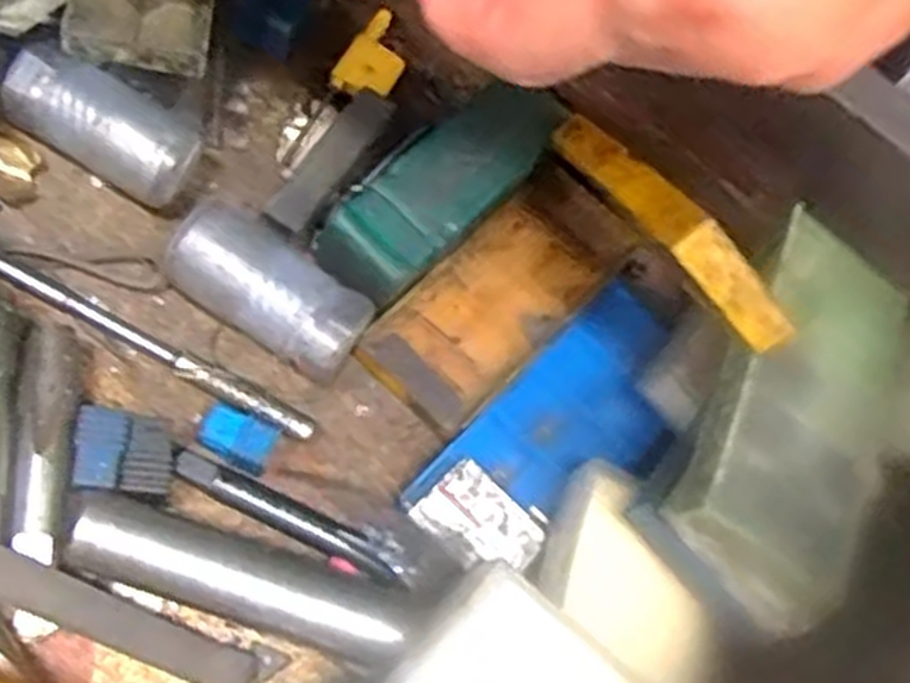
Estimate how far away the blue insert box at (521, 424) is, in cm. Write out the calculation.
Opposite edges: (670, 333), (459, 549)
Physical size ≈ 8.2 cm
Apparent size = √((670 - 459)² + (549 - 333)²) = 302 px
Focal length ≈ 1040 px
Distance from the camera = focal length × physical size / apparent size = 1040 × 8.2 / 302 = 28.2 cm
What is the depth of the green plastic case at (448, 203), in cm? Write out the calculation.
Opposite edges: (341, 283), (543, 92)
Physical size ≈ 7.9 cm
Apparent size = √((543 - 341)² + (283 - 92)²) = 278 px
Distance from the camera = focal length × physical size / apparent size = 1040 × 7.9 / 278 = 29.6 cm
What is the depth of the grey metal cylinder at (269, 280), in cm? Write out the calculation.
Opposite edges: (178, 227), (355, 345)
Physical size ≈ 5.7 cm
Apparent size = √((355 - 178)² + (345 - 227)²) = 213 px
Distance from the camera = focal length × physical size / apparent size = 1040 × 5.7 / 213 = 27.8 cm
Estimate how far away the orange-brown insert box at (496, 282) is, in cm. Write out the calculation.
Opposite edges: (394, 396), (595, 197)
Physical size ≈ 8.3 cm
Apparent size = √((595 - 394)² + (396 - 197)²) = 283 px
Distance from the camera = focal length × physical size / apparent size = 1040 × 8.3 / 283 = 30.5 cm
